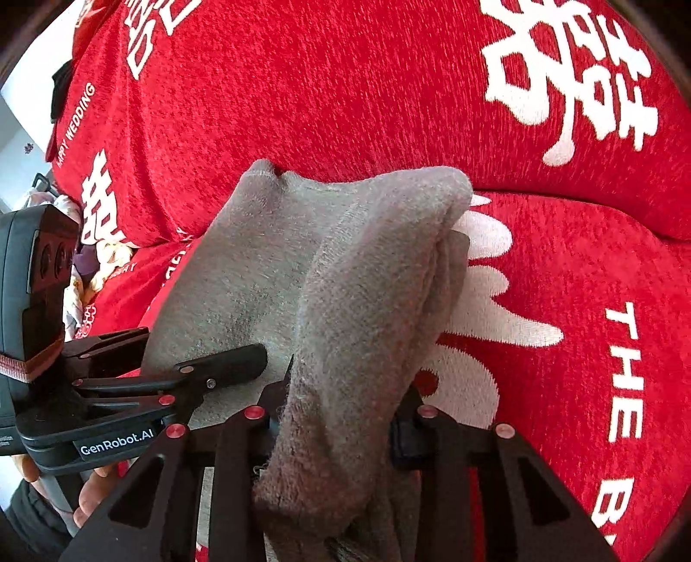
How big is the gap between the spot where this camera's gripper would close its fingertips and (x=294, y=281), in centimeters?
5.3

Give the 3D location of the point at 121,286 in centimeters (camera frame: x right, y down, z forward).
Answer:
(-49.7, -1.9, 45.5)

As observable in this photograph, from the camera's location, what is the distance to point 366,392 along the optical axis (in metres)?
0.078

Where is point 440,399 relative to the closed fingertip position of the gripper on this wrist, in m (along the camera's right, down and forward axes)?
(0.056, 0.023, 0.006)

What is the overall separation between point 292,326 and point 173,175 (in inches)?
12.58

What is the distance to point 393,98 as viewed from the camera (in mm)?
158

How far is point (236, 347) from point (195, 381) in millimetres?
35

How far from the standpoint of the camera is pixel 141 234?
1.429 ft

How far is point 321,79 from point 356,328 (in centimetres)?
19.6

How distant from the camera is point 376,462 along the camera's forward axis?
2.68 inches

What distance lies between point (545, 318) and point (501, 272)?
0.161ft

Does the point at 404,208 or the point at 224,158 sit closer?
the point at 404,208

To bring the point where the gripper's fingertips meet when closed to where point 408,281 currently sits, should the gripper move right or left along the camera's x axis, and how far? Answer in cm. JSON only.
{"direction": "right", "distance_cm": 2.4}

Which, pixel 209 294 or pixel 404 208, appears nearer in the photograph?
pixel 404 208

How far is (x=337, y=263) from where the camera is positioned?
0.391 ft

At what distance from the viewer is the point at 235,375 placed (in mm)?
118

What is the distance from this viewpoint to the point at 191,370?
104 millimetres

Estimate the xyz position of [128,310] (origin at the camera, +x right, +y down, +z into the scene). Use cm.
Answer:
(-41.6, 3.0, 40.2)

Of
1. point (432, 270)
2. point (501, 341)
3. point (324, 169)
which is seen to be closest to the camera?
point (432, 270)

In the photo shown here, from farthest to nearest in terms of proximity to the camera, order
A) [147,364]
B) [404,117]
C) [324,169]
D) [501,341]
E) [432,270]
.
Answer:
1. [324,169]
2. [404,117]
3. [501,341]
4. [147,364]
5. [432,270]

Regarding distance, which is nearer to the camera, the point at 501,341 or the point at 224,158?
the point at 501,341

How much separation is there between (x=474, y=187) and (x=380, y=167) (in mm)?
93

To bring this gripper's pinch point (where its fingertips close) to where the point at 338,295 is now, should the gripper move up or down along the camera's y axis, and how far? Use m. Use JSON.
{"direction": "up", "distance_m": 0.036}

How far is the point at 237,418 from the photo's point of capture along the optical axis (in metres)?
0.072

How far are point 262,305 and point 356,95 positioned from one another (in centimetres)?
17.1

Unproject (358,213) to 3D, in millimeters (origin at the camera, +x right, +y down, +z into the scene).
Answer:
(10, -43, 136)

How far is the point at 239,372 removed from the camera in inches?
4.71
